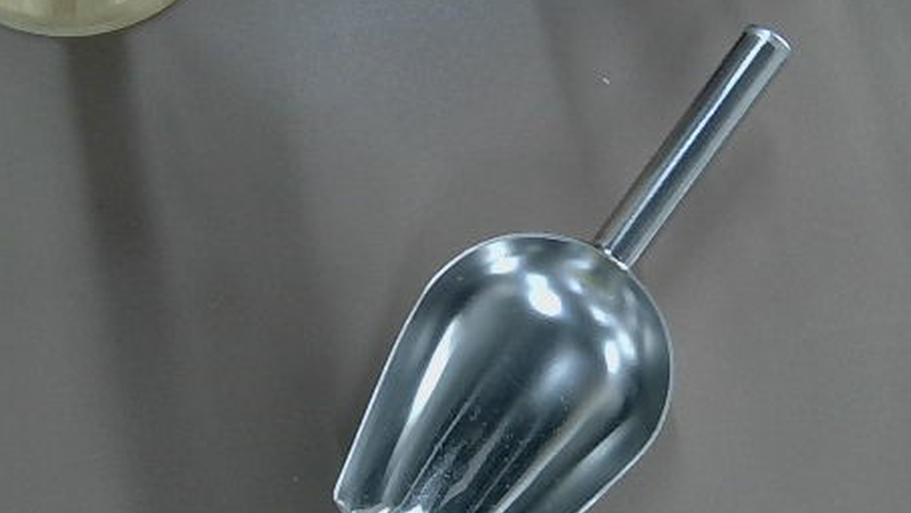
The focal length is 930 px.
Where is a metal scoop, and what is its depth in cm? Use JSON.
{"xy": [515, 403], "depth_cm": 35.3}
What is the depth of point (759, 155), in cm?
37.7
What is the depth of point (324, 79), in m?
0.384
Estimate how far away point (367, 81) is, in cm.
38.4
